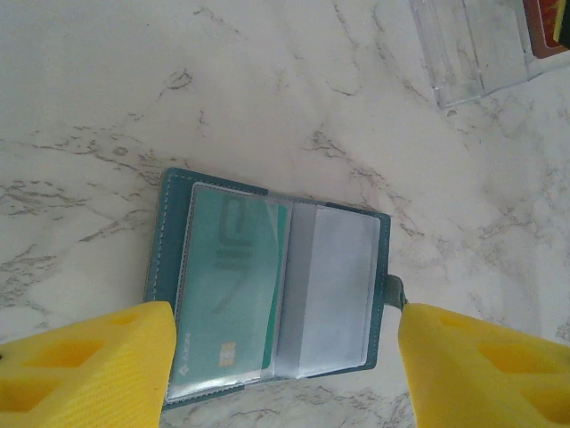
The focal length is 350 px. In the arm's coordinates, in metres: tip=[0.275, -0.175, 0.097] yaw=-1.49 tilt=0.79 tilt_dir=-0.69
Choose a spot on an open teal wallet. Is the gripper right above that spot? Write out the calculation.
Open teal wallet: pixel (272, 285)
Spot straight below the gripper: (197, 281)
Offset right in the image ≈ 0.039 m
Offset up in the image ≈ -0.005 m
Image right, in the arm's axes = (cos(yaw), sin(yaw)) = (cos(-1.49), sin(-1.49)) = (0.081, -0.997)
Image up, in the arm's axes = (-sin(yaw), cos(yaw)) = (0.997, 0.081)
Move = offset right × image right + offset up × image up = 0.039 × (0.081, -0.997) + (-0.005) × (0.997, 0.081) = (-0.002, -0.039) m
Goal = tip + move = (0.275, -0.175) + (-0.002, -0.039) = (0.273, -0.214) m
Distance to move = √((-0.002)² + (-0.039)²) = 0.039 m
Lined up (within 0.02 m)? 0.039 ≥ 0.02, so no
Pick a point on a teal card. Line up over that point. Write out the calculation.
Teal card: pixel (227, 285)
Spot straight below the gripper: (197, 281)
Offset right in the image ≈ 0.015 m
Offset up in the image ≈ -0.003 m
Image right, in the arm's axes = (cos(yaw), sin(yaw)) = (cos(-1.49), sin(-1.49)) = (0.081, -0.997)
Image up, in the arm's axes = (-sin(yaw), cos(yaw)) = (0.997, 0.081)
Move = offset right × image right + offset up × image up = 0.015 × (0.081, -0.997) + (-0.003) × (0.997, 0.081) = (-0.002, -0.015) m
Goal = tip + move = (0.275, -0.175) + (-0.002, -0.015) = (0.273, -0.190) m
Distance to move = √((-0.002)² + (-0.015)²) = 0.015 m
Already lined up (within 0.02 m)? 0.015 < 0.02, so yes
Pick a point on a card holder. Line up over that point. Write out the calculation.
Card holder: pixel (468, 45)
Spot straight below the gripper: (197, 281)
Offset right in the image ≈ 0.244 m
Offset up in the image ≈ 0.181 m
Image right, in the arm's axes = (cos(yaw), sin(yaw)) = (cos(-1.49), sin(-1.49)) = (0.081, -0.997)
Image up, in the arm's axes = (-sin(yaw), cos(yaw)) = (0.997, 0.081)
Move = offset right × image right + offset up × image up = 0.244 × (0.081, -0.997) + 0.181 × (0.997, 0.081) = (0.200, -0.229) m
Goal = tip + move = (0.275, -0.175) + (0.200, -0.229) = (0.475, -0.404) m
Distance to move = √(0.200² + (-0.229)²) = 0.304 m
Already lined up (within 0.02 m)? 0.304 ≥ 0.02, so no
